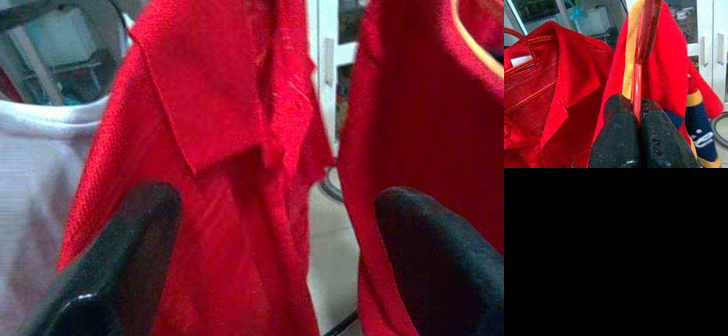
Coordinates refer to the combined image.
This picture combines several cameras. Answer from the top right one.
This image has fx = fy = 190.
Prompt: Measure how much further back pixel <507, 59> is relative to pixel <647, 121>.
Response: around 20.0 centimetres

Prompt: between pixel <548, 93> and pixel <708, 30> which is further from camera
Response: pixel <708, 30>

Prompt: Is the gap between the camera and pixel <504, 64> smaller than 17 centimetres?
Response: no

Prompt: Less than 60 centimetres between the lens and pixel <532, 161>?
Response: yes

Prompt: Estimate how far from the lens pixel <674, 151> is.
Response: around 5.8 centimetres

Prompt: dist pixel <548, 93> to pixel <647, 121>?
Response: around 24.6 centimetres

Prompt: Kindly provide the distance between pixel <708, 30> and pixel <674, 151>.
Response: around 82.9 centimetres

